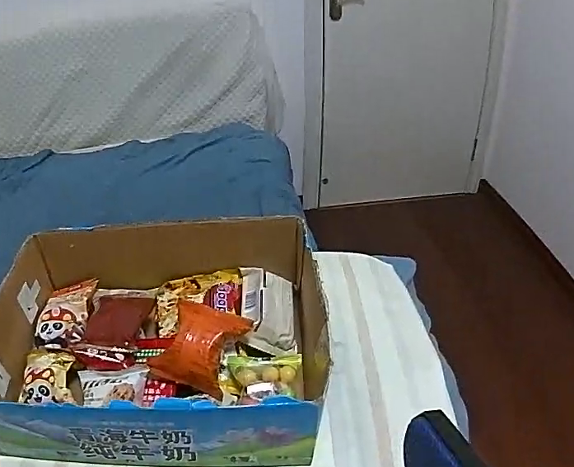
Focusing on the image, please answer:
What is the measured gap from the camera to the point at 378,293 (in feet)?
2.190

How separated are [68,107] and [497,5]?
5.535ft

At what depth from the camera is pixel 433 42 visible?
1796 millimetres

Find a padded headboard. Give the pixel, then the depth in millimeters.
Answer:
(67, 86), 1668 millimeters

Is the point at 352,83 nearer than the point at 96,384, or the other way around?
the point at 96,384

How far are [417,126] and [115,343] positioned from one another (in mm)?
1755

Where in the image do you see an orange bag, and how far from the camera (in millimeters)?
(198, 347), 497 millimeters

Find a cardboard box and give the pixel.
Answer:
[305, 276]

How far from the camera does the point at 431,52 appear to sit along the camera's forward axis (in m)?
1.818

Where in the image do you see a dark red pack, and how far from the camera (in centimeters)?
(119, 318), 55.1 centimeters

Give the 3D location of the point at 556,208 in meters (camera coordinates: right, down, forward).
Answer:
(1.058, -0.110, 1.789)

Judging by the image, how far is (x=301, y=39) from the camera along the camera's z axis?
1754 millimetres

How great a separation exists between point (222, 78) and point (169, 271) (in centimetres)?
129.5

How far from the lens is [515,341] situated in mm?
1655

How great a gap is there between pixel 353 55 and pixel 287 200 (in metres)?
0.612

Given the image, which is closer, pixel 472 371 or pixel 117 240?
pixel 117 240

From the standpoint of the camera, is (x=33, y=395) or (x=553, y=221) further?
(x=553, y=221)

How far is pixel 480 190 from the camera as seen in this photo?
2.313 meters

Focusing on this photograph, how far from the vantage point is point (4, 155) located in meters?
1.722

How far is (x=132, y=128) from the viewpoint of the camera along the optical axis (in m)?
1.817

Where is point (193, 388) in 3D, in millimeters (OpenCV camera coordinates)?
(-95, 162, 510)
